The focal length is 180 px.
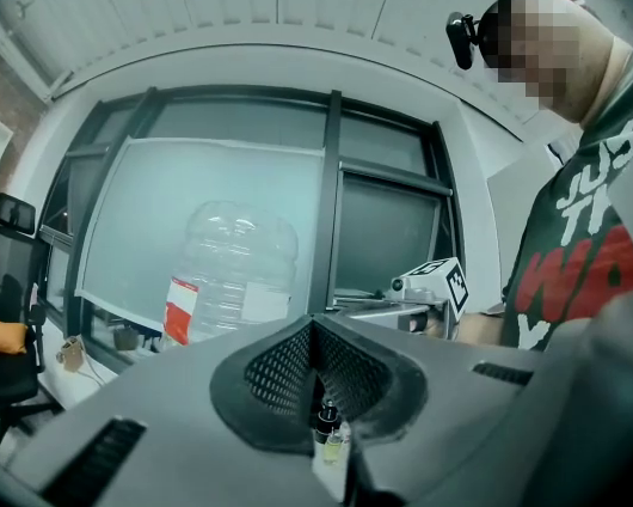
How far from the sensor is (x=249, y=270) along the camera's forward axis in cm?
29.7

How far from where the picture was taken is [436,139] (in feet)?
3.84

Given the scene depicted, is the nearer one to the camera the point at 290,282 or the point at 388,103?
the point at 290,282

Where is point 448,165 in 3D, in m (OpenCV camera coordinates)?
(1.008, -0.628, 1.093)

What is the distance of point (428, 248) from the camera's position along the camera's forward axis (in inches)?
46.50

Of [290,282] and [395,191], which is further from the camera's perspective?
[395,191]

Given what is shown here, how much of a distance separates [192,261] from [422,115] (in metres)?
1.82

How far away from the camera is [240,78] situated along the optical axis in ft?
3.06

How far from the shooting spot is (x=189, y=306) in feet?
0.78

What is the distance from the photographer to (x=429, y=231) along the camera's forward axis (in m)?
1.18

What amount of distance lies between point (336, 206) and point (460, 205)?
0.92 metres

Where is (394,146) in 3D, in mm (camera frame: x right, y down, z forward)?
(640, -837, 1228)

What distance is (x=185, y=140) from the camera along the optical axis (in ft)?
3.08

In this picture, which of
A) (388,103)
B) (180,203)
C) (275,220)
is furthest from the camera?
(388,103)

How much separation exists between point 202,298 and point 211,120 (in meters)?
1.49

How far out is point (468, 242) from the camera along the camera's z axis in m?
0.98

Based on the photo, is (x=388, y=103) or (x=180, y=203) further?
(x=388, y=103)

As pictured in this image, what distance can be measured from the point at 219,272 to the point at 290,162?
0.96 meters

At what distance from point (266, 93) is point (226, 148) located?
0.61 m

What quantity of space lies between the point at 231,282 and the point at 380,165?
1086 mm

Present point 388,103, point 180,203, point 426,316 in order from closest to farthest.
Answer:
1. point 426,316
2. point 180,203
3. point 388,103

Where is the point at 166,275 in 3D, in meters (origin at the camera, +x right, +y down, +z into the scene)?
(-0.853, 0.151, 0.850)

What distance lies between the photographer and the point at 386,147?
1.21 m
